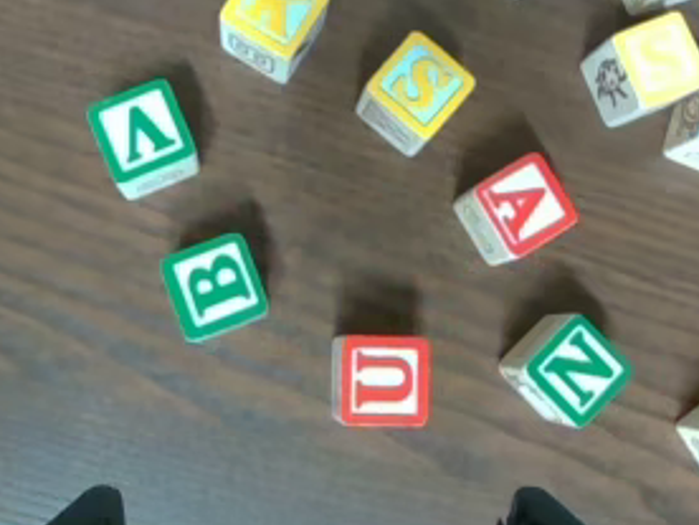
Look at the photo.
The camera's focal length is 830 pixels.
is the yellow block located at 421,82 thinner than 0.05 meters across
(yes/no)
Yes
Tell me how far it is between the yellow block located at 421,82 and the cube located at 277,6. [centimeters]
5.8 centimeters
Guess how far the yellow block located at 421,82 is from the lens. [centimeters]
29.5 centimeters
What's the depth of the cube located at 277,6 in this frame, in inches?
11.6 inches
